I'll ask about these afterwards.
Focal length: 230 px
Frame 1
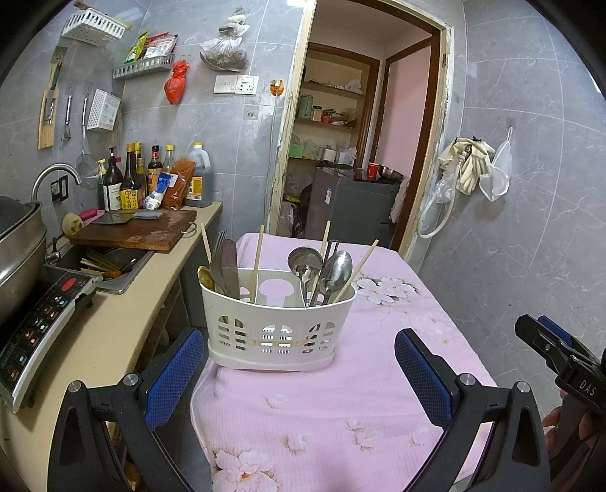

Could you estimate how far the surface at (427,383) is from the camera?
7.2 centimeters
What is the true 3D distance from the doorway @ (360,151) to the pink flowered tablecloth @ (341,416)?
220.5 centimeters
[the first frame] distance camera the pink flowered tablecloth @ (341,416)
24.2 centimeters
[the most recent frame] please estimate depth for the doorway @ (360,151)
197.9 centimeters
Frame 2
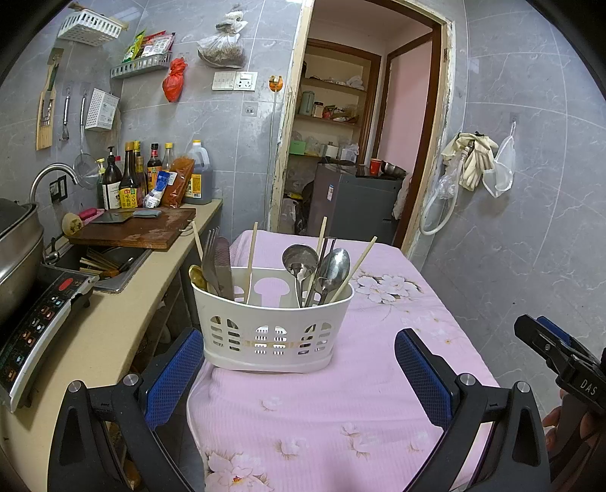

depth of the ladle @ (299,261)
28.2 centimeters
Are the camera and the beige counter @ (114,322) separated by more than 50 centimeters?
no
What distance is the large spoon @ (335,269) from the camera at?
29.2 centimeters
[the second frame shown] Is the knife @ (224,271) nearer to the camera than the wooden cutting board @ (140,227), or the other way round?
the knife
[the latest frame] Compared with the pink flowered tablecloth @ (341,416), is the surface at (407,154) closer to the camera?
no
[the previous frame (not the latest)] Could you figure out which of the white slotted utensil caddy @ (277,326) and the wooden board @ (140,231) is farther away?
the wooden board
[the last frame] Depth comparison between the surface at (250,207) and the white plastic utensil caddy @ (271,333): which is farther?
the surface at (250,207)
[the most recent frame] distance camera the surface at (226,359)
27.9 centimeters
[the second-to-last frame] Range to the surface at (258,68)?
66.2 centimeters
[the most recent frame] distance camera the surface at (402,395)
27.2 centimeters
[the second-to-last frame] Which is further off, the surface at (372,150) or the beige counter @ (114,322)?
the surface at (372,150)
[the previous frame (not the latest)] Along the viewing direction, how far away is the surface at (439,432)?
21.6 centimeters
